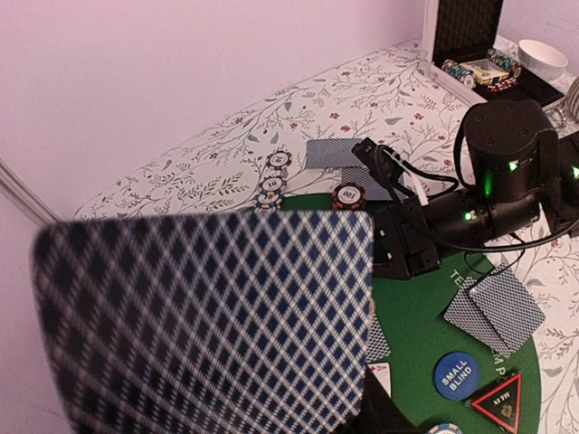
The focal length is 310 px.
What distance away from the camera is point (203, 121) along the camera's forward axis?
21.17 inches

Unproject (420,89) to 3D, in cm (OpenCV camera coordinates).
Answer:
(24.6, -22.6, 50.1)

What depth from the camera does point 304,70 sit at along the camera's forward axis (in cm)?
56.9

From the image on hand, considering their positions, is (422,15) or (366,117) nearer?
(366,117)

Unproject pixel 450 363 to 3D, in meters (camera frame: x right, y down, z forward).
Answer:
(0.158, 0.145, 0.245)

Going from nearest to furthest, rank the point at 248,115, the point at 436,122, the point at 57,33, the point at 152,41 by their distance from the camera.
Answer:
the point at 57,33 < the point at 152,41 < the point at 436,122 < the point at 248,115

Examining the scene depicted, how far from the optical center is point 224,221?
47 mm

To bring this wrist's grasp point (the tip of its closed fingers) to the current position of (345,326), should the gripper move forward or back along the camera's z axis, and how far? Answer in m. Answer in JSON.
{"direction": "back", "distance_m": 0.036}

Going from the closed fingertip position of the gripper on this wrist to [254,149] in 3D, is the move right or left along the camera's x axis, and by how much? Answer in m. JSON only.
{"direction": "left", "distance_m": 0.052}

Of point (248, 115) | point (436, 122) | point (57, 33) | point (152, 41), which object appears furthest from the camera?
point (248, 115)

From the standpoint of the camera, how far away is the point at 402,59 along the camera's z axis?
22.60 inches

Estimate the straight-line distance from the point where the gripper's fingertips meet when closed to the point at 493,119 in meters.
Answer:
0.20

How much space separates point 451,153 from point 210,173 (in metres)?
0.37

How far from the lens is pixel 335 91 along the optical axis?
54.0 cm

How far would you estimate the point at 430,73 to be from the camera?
51.1 cm

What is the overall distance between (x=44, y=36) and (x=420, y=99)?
24.15 inches

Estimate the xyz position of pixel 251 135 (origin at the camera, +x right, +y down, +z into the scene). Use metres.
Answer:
(-0.059, -0.131, 0.508)

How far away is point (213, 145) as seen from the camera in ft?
1.69

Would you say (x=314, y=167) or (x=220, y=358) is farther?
(x=314, y=167)

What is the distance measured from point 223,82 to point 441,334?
50.2cm

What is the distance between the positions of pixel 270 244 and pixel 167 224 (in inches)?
0.66

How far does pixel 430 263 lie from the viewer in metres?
0.23

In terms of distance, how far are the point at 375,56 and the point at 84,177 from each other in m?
0.64

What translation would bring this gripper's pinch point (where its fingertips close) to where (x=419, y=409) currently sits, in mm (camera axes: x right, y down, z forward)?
(123, 131, 136)

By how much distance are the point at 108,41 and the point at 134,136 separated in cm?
17.5

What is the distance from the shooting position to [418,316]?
0.28 metres

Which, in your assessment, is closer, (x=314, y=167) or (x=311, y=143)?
(x=314, y=167)
